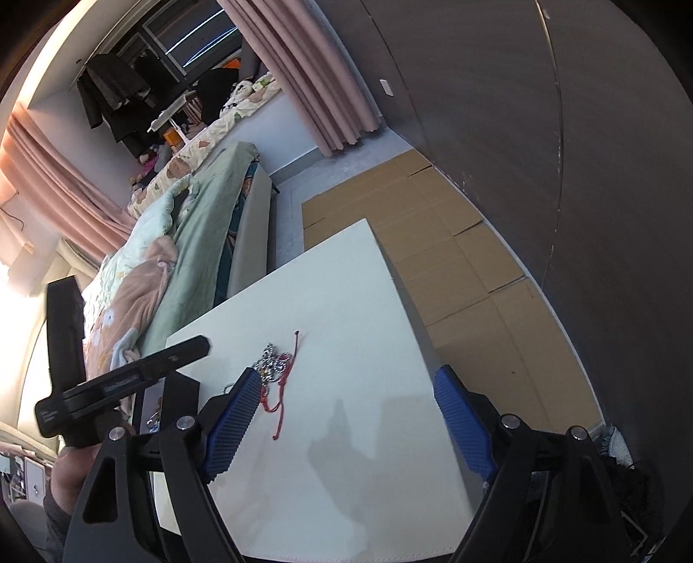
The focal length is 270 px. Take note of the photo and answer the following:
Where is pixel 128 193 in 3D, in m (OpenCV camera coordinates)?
(-1.936, -0.918, 1.643)

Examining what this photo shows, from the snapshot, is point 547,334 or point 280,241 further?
point 280,241

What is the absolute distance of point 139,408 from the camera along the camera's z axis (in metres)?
0.293

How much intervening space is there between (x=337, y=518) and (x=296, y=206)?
4.793 ft

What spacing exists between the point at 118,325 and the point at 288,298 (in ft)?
1.818

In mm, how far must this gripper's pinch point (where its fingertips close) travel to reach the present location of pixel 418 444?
102

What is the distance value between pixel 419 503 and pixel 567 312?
0.587 meters

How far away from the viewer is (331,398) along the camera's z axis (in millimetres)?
233

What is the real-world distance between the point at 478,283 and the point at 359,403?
612 mm

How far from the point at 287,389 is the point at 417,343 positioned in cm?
14.0

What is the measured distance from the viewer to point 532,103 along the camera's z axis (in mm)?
275

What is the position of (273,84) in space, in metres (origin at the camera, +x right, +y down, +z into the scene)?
(-0.435, -1.273, 1.179)

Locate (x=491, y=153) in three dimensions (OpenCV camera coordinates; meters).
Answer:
(0.367, -0.364, 0.530)

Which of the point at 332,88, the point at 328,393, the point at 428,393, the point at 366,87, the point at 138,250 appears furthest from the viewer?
the point at 366,87

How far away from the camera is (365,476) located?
177mm

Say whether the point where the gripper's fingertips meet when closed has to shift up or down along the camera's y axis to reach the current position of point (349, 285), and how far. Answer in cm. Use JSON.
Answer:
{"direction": "up", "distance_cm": 4.9}

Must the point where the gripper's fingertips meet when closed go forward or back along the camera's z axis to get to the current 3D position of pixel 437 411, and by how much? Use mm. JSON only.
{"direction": "forward", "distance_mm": 51}

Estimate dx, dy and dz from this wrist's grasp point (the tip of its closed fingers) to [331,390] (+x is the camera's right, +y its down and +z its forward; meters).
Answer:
(-0.015, 0.050, 0.107)

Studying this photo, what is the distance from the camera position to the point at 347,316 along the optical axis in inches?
10.76

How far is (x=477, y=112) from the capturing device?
1.539 feet

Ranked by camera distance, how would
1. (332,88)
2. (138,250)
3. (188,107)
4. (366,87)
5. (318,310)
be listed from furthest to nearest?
1. (188,107)
2. (366,87)
3. (332,88)
4. (138,250)
5. (318,310)

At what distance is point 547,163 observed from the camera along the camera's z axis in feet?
1.114

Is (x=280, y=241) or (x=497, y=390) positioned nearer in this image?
(x=497, y=390)

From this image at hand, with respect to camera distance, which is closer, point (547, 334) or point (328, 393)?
point (328, 393)

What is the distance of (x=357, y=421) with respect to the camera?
0.208 meters

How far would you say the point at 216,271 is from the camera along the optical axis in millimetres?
720

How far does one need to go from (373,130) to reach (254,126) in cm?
75.4
